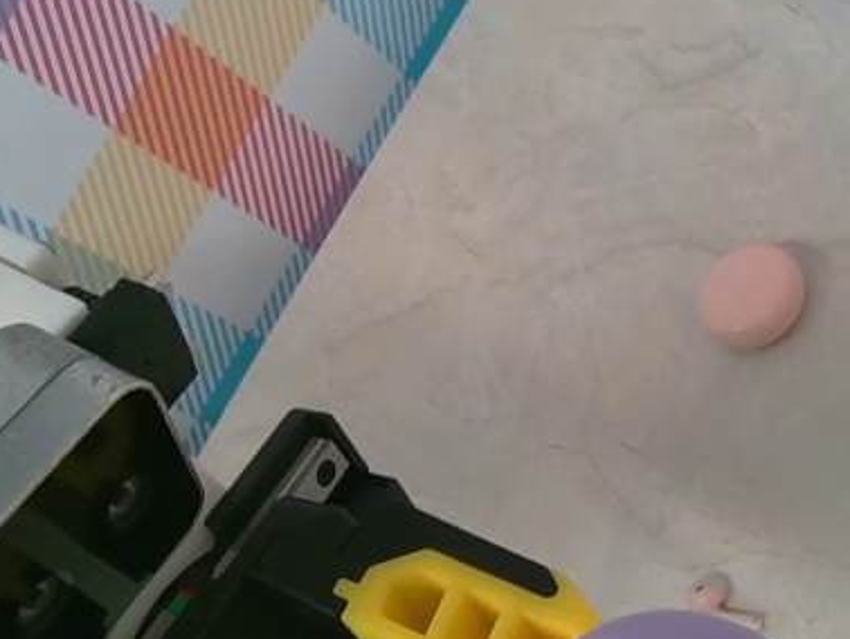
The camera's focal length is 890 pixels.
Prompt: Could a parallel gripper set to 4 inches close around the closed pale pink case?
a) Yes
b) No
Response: a

